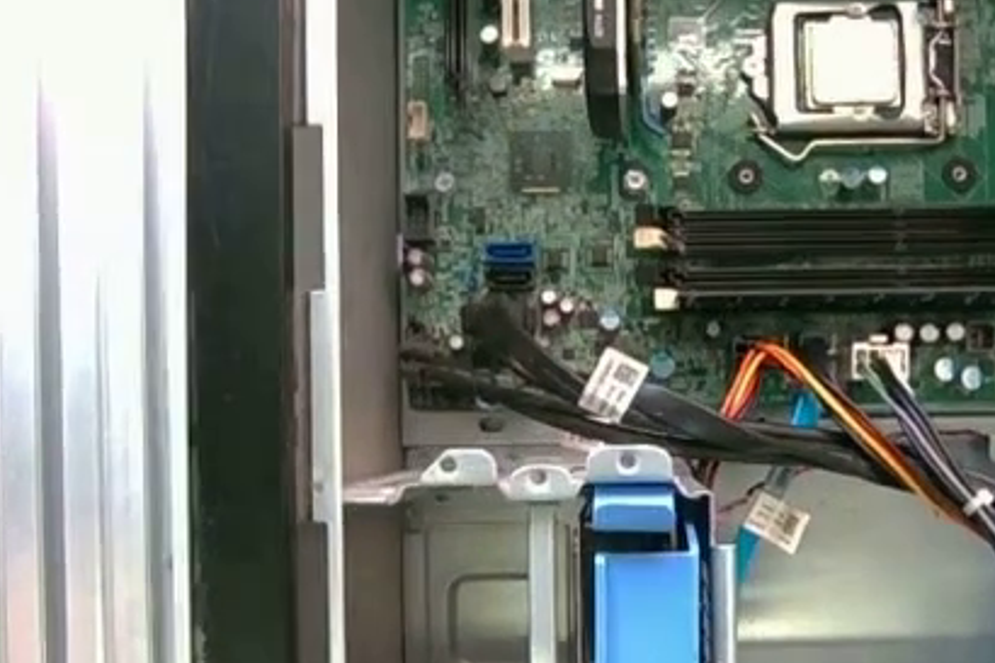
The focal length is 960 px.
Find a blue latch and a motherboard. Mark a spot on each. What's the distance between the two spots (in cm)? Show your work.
Blue latch: pixel (646, 584), depth ~ 19.3 cm
Motherboard: pixel (751, 81), depth ~ 33.5 cm
Gap across the image ~ 15.6 cm
Depth gap = 33.5 - 19.3 = 14.2 cm
Total distance = sqrt(gap across the image**2 + depth gap**2) = sqrt(15.6**2 + 14.2**2) = 21.1 cm
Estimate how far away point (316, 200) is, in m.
0.181
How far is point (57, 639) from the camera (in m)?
0.348
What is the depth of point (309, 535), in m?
0.180
